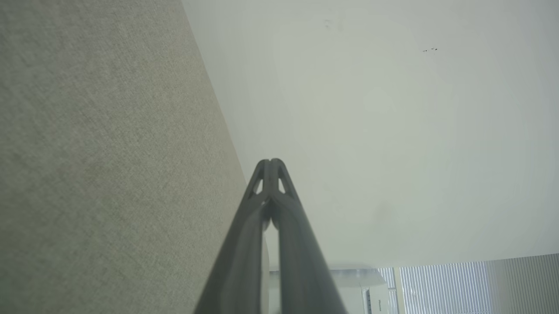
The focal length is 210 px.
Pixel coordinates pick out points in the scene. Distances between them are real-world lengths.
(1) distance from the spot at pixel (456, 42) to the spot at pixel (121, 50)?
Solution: approx. 68.1 centimeters
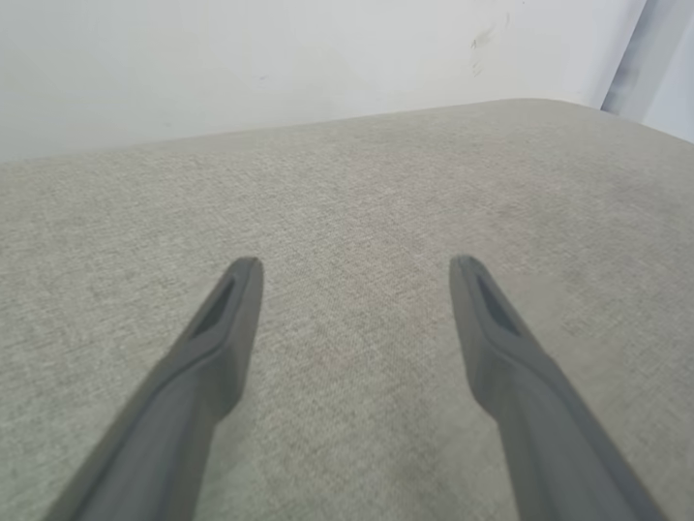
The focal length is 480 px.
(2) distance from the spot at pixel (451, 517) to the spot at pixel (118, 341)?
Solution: approx. 11.0 centimeters
